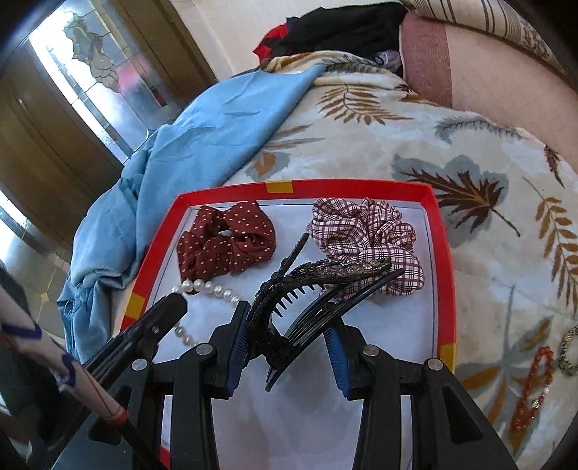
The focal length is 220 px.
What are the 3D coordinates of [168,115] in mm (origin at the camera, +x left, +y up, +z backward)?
(504, 581, -732)

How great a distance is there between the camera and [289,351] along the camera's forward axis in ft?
0.352

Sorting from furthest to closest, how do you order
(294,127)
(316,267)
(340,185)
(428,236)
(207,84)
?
(207,84) > (294,127) > (340,185) > (428,236) > (316,267)

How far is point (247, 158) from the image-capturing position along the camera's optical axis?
0.922ft

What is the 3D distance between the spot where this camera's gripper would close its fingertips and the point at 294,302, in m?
0.026

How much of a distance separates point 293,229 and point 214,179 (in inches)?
5.68

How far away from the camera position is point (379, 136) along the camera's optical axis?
23.7cm

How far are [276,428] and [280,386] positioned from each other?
3.3 centimetres

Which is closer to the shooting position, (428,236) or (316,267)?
(316,267)

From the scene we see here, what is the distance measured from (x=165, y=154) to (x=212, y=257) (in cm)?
27.9

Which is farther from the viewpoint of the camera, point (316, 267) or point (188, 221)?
point (188, 221)

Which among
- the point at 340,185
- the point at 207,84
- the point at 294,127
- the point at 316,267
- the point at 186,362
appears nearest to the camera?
the point at 186,362

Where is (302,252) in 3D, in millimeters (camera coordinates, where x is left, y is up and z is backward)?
(-14, -2, -176)

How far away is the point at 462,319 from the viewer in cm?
11.7

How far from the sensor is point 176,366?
67 mm

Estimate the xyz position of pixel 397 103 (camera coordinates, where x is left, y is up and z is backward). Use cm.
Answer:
(-18.5, 24.0, -27.2)

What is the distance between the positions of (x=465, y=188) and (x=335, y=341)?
0.667ft

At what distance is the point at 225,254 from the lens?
0.172 meters

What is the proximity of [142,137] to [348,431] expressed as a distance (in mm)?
1038

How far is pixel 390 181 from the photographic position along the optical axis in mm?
160

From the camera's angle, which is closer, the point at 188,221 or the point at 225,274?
the point at 225,274

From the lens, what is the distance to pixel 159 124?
721mm

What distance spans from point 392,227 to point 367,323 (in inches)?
2.63

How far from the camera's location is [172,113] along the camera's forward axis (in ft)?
2.427

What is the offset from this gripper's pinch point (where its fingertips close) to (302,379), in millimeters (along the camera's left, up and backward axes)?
(-10, -51, -1)

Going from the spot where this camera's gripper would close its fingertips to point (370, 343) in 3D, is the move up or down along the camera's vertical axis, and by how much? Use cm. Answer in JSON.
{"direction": "down", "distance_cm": 2.5}

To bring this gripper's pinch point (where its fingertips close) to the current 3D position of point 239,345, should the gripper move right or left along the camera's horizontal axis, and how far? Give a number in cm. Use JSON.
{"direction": "left", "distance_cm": 2.1}
